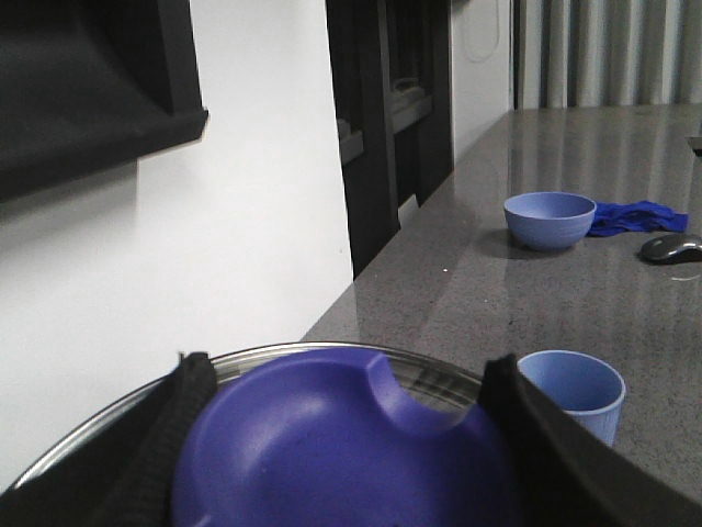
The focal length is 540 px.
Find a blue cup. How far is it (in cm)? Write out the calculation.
Position in the image: (570, 389)
Opposite edges: (543, 351), (620, 415)
Size in pixels = sqrt((620 - 543)^2 + (415 - 351)^2) = 100 px
True size ≈ 7.5 cm
Distance = focal length * true size / size in pixels = 540 * 7.5 / 100 = 40.5 cm
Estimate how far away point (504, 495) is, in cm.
9.3
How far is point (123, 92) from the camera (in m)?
0.36
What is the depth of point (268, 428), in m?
0.11
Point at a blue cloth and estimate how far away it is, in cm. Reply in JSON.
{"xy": [636, 214], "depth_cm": 95.5}
